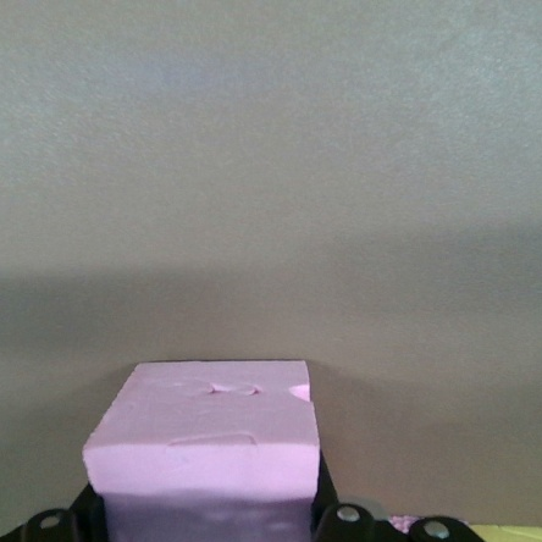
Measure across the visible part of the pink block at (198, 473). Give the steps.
True span ≈ 5.9 cm
Endpoints: (88, 473), (316, 473)
Apparent span = 316 - 88 = 228 px
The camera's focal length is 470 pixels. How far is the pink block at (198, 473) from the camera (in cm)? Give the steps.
Distance = focal length × true span / apparent span = 470 × 5.9 / 228 = 12.2 cm
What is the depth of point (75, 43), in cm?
15.8
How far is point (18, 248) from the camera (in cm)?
17.6
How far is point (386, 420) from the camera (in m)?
0.181
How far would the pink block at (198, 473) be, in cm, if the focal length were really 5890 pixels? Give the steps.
Distance = focal length × true span / apparent span = 5890 × 5.9 / 228 = 152.4 cm
